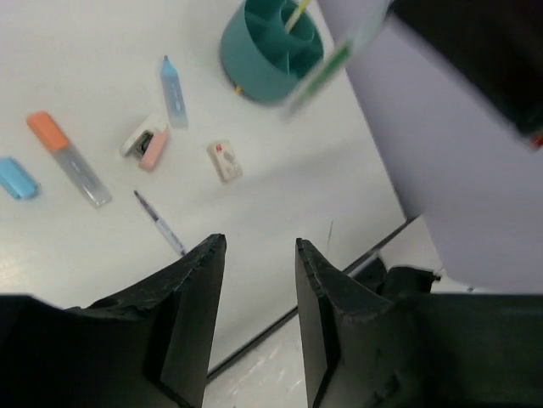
### Is the closest approach of the TCP's axis to the yellow pen at (295, 13) within 4.8 cm? (Y/N)
N

### The blue cap at (17, 178), relative to the gripper: left side or right side?
left

### Left or right: where is the orange highlighter at (68, 157) relative to the jaws?
left

### Going 26 cm along the direction the fingers point: short of the orange highlighter at (68, 157) still? (Y/N)
N

### Is the blue cap at (17, 178) beyond where the jaws end up after a 9 cm advance along their pointing direction? (Y/N)
Y

### Along the gripper's pointing direction, how far is the fingertip plane from the yellow pen at (295, 13)? (in cm)
43.2 cm

